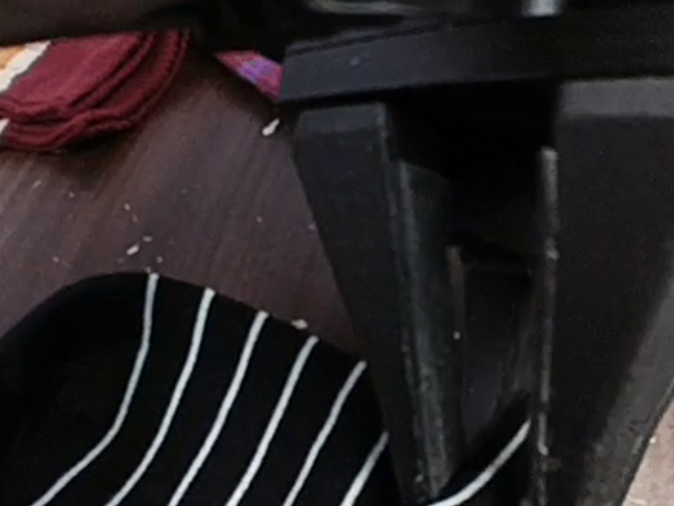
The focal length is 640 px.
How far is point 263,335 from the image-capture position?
13.1 cm

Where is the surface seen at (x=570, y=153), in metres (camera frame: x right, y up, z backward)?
(0.027, 0.012, -0.070)

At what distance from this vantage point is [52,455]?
0.367ft

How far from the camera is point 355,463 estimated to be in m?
0.115

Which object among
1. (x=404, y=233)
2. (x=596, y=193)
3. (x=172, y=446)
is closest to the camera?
(x=596, y=193)

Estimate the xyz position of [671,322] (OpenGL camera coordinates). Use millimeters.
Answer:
(39, -8, -68)

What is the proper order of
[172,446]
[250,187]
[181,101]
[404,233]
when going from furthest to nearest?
[181,101]
[250,187]
[172,446]
[404,233]

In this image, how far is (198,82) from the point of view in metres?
0.215

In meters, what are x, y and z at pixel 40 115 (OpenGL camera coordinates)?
(-0.092, 0.043, -0.182)

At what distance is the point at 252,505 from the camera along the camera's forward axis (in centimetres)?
11.0

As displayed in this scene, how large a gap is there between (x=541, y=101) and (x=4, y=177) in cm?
16.6

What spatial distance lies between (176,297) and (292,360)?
2.8cm

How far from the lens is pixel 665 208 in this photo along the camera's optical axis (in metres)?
0.063

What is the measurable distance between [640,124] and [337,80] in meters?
0.046

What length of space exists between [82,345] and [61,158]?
3.43 inches

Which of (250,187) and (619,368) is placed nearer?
(619,368)

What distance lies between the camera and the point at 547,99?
76mm

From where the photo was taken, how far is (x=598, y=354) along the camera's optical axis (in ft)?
0.235

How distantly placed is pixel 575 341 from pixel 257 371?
0.233 feet

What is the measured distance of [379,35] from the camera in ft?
0.297

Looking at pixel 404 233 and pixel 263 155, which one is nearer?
pixel 404 233

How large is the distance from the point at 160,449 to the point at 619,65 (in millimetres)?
101

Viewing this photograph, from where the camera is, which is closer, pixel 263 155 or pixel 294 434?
pixel 294 434
